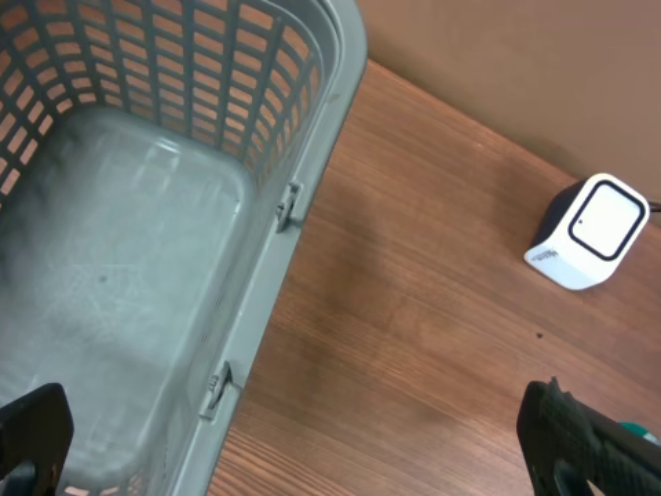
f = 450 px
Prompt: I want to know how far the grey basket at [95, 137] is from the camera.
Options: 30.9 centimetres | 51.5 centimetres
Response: 51.5 centimetres

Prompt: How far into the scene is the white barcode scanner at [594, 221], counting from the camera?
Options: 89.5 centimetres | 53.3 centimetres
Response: 53.3 centimetres

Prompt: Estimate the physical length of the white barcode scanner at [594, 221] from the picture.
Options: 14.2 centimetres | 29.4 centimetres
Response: 14.2 centimetres

